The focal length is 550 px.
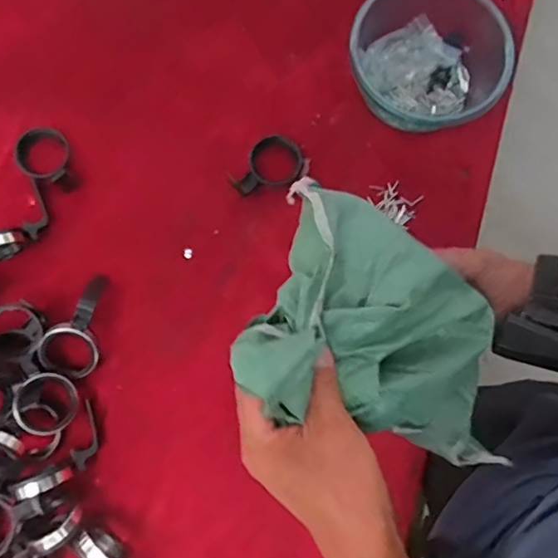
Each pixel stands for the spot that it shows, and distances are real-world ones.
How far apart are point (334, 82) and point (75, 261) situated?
16.69 inches

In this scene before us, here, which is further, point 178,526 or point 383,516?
point 178,526

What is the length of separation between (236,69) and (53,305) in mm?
413

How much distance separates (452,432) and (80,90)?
1.986 feet

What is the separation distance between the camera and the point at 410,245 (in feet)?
1.38

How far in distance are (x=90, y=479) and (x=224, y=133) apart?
47.4 centimetres

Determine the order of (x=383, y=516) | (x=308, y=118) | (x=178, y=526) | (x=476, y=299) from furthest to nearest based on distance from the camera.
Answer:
(x=308, y=118)
(x=178, y=526)
(x=476, y=299)
(x=383, y=516)

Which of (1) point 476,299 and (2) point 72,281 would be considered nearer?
(1) point 476,299

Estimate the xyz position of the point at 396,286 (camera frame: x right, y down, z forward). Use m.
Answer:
(0.085, 0.005, 0.395)

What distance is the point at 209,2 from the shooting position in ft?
2.55

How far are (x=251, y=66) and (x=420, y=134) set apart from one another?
0.853 ft

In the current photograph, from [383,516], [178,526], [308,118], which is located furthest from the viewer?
[308,118]

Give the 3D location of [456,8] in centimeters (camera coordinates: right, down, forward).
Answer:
(22.7, -34.7, 69.1)

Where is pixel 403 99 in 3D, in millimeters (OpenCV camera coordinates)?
(171, -247, 742)

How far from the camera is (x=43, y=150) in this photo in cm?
71.0

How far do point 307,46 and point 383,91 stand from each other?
0.13 meters

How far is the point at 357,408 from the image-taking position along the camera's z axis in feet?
1.22

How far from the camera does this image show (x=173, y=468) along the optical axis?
703mm

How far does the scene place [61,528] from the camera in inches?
24.04

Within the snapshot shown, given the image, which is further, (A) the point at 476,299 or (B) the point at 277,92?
(B) the point at 277,92

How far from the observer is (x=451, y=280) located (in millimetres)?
412

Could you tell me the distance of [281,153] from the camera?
0.73 meters

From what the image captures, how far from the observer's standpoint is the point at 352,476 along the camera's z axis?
1.123 feet
